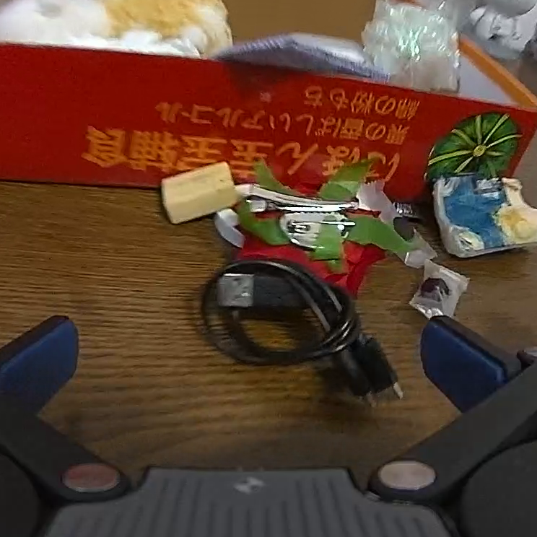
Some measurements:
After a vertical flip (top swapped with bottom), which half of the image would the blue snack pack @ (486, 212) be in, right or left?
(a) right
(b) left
a

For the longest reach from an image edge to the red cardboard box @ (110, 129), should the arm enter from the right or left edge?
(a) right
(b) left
a

